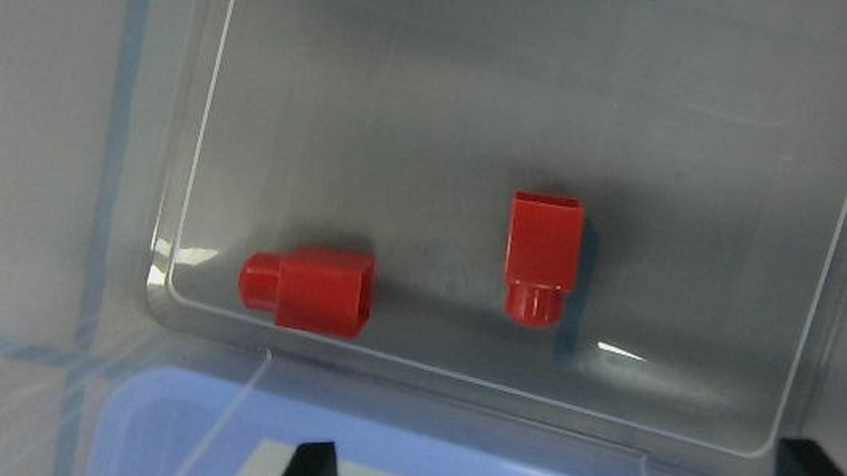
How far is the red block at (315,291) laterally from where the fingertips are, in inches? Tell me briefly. Best guess: 3.8 inches to the left.
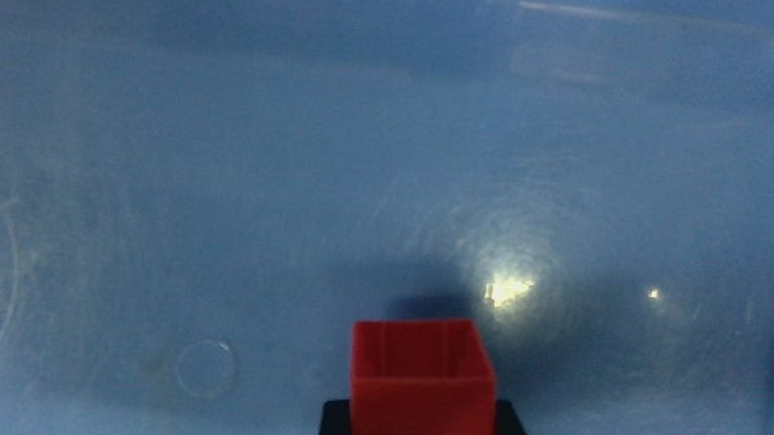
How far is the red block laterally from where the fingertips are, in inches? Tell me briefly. Best guess: 0.1 inches to the left.
